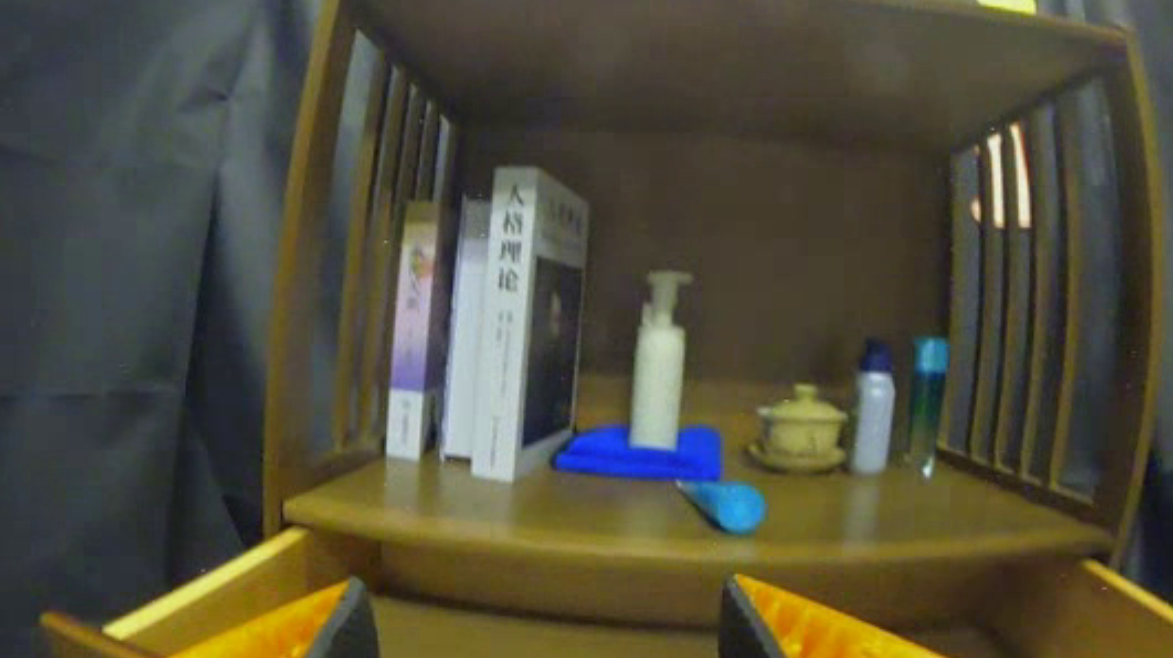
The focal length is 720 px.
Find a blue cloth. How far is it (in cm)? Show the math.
Position in the image: (599, 451)
Edge pixels: (560, 450), (721, 454)
Apparent size = sqrt((721 - 560)^2 + (454 - 450)^2) = 161 px
Real size ≈ 13.6 cm
Depth = focal length * real size / apparent size = 720 * 13.6 / 161 = 60.8 cm
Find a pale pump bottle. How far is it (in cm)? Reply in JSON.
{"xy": [659, 341], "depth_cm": 61.8}
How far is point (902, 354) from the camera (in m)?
0.687
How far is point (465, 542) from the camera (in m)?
0.384
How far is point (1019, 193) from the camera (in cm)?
52.6
